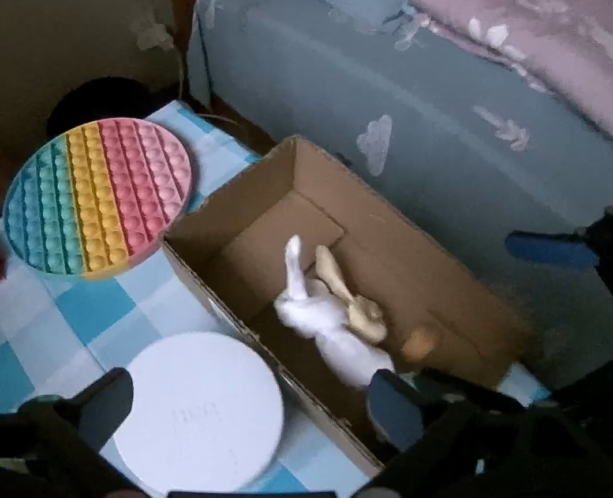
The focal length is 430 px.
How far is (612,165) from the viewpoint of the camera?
60.8cm

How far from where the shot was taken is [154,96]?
1.144m

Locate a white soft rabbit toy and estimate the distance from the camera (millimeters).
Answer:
(314, 315), 280 millimeters

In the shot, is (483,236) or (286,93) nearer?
(483,236)

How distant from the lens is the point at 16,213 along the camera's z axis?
34.2cm

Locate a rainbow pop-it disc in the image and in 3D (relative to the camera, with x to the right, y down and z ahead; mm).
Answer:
(101, 197), at (-186, -49, 360)

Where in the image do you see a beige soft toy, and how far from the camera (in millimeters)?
(358,310), 290 millimeters

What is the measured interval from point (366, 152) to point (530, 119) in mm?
310

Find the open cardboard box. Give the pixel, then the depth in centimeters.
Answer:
[407, 255], 30.5 centimeters

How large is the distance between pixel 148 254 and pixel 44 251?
3.80 inches

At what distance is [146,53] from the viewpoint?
3.406 ft

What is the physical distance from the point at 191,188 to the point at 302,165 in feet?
0.357

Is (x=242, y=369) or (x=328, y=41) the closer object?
(x=242, y=369)

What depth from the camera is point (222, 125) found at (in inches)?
43.47

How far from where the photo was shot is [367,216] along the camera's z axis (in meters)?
0.317

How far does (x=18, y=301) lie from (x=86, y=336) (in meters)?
0.080

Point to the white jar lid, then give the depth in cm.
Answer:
(199,414), 21.2 cm

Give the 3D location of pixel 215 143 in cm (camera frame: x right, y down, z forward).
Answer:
(-8.9, -10.6, 41.5)

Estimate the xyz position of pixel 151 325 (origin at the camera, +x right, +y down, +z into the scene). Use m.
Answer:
(-0.117, 0.058, 0.308)

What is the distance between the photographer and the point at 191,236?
0.294 meters

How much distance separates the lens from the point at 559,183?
0.575 m
